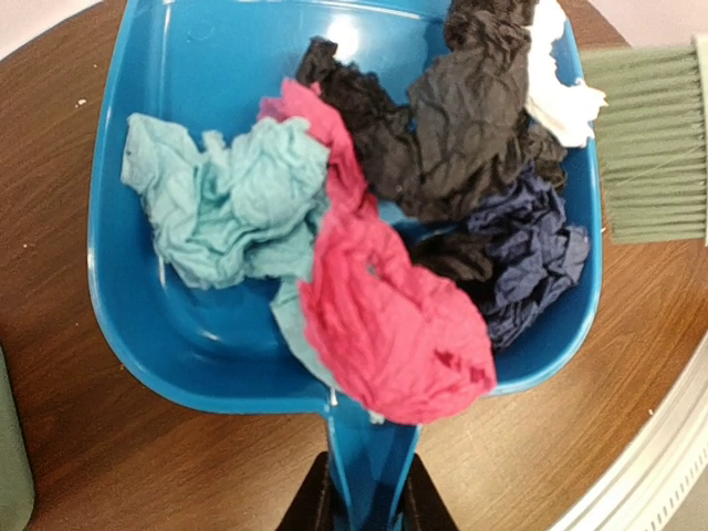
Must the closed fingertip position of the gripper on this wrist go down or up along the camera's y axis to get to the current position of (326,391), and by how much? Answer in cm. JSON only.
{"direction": "up", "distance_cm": 3.1}

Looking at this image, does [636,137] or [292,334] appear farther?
[636,137]

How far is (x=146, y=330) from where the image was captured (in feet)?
0.228

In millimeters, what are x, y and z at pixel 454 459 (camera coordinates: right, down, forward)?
(64, 128, 234)

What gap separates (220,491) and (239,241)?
21.0 cm

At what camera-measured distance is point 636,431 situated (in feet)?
0.859

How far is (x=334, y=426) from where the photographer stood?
0.069 m

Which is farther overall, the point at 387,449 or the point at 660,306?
the point at 660,306

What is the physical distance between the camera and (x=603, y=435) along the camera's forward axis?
256 mm

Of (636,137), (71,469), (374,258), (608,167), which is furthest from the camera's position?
(71,469)

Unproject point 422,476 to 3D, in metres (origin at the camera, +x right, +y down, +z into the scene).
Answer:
(0.013, 0.043, 0.072)

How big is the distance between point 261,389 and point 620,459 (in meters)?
0.343

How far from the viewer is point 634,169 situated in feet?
0.473

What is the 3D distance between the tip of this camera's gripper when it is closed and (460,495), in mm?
183

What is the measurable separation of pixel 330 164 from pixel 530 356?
0.207ft

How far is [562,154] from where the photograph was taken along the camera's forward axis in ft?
0.284

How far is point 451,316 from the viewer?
0.062 metres

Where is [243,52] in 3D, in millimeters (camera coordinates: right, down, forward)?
(-31, -58, 81)

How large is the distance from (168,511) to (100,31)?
1.508 ft

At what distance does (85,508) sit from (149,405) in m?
0.104

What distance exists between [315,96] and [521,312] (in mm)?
67

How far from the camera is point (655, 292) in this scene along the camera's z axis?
301 millimetres

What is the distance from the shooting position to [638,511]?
0.241 metres

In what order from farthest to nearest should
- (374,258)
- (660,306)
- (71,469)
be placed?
(660,306)
(71,469)
(374,258)

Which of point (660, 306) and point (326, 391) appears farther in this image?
point (660, 306)

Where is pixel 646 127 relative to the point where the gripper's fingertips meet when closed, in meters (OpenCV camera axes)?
(0.124, -0.119, 0.030)

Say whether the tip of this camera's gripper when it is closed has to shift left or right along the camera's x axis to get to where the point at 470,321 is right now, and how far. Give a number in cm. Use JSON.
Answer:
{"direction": "right", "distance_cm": 1.8}
